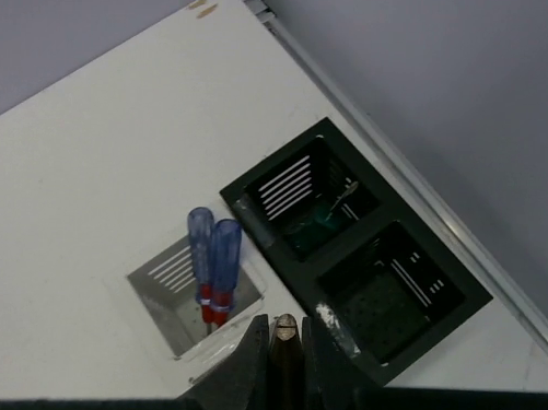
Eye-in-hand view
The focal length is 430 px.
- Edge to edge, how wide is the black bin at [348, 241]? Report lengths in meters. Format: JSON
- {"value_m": 0.108}
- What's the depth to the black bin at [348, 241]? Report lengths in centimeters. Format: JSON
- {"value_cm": 31.1}
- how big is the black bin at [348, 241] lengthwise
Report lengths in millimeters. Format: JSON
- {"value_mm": 186}
